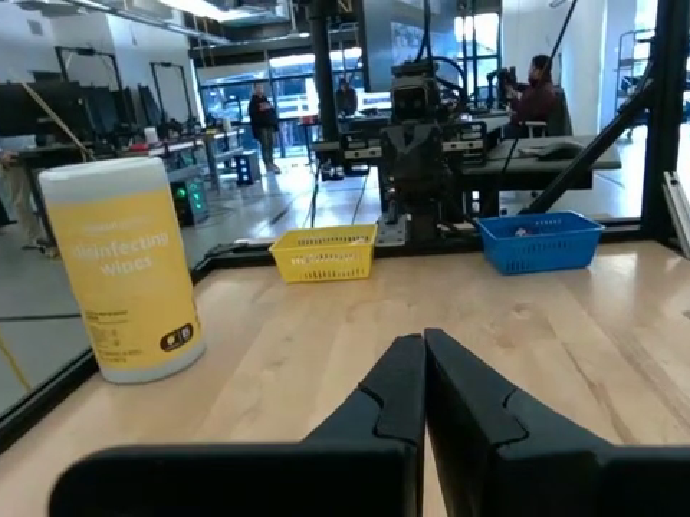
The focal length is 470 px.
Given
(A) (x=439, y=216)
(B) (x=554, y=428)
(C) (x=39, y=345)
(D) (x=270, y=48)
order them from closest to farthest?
(B) (x=554, y=428), (A) (x=439, y=216), (C) (x=39, y=345), (D) (x=270, y=48)

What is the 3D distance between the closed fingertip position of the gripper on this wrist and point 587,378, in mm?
351

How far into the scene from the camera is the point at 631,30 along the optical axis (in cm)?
397.9

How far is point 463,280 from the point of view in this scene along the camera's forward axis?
24.83 inches

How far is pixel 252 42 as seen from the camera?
462.9 cm

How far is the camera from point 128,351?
46.7cm

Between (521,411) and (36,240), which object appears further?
(36,240)

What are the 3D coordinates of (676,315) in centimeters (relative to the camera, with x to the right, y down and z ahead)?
(35.2, 6.0, 46.8)

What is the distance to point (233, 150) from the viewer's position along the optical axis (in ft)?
15.612

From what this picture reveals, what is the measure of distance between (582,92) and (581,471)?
16.661ft

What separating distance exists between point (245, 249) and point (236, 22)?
4.563 metres

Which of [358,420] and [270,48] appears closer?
[358,420]

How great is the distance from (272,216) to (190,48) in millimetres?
2382

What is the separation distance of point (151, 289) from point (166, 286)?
15 mm

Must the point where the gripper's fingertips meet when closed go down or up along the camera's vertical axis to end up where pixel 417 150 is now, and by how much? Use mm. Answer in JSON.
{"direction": "up", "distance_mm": 149}

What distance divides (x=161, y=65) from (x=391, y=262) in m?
4.675

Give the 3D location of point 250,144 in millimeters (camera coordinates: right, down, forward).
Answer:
(-956, -1172, 4865)

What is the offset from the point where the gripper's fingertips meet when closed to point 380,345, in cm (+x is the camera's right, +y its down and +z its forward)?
(2.1, 7.2, 38.3)

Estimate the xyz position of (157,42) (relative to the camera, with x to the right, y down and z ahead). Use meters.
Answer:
(-1.865, -2.162, 4.782)

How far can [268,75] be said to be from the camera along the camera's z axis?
470.2cm

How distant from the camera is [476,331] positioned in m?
0.496

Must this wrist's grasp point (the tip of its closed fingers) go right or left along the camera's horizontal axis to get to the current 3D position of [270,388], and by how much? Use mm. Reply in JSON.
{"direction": "left", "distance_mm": 86}

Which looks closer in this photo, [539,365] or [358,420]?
[358,420]

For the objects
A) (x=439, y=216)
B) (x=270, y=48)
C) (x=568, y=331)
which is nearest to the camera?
(x=568, y=331)

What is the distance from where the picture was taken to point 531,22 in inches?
148.99

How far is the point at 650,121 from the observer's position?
632 millimetres

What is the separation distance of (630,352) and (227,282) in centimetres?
55.4
